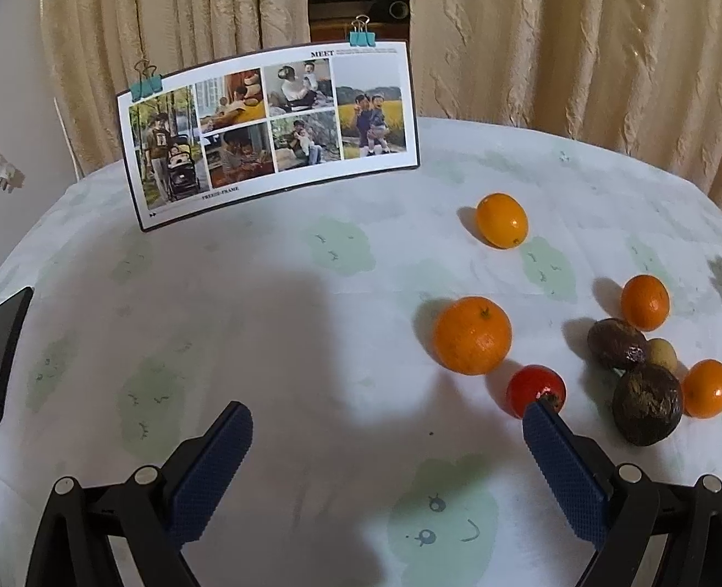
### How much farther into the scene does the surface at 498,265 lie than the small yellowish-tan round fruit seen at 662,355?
The surface at 498,265 is 88 mm farther back.

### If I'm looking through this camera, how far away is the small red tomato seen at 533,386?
About 132 mm.

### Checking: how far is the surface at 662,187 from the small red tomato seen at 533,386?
Looks like 493 mm.

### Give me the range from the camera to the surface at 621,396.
Its depth is about 126 mm.

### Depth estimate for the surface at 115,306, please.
211 mm from the camera.

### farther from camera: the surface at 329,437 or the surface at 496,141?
The surface at 496,141 is further.

